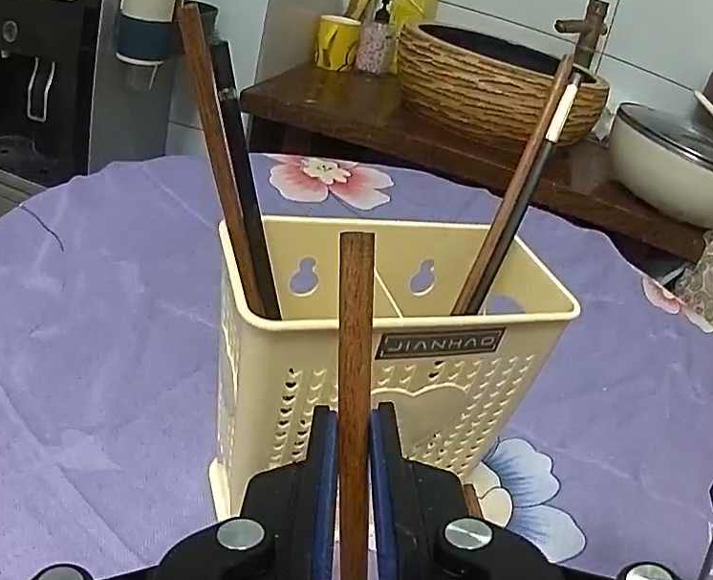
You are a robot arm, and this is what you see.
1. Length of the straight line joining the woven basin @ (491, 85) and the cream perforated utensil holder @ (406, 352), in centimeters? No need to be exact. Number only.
73
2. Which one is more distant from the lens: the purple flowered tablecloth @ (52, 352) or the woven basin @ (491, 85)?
woven basin
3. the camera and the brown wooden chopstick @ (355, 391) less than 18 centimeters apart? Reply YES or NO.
YES
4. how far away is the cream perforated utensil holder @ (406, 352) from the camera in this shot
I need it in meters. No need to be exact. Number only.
0.21
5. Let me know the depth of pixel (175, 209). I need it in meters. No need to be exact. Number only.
0.52
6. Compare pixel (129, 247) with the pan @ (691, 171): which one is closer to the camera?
pixel (129, 247)
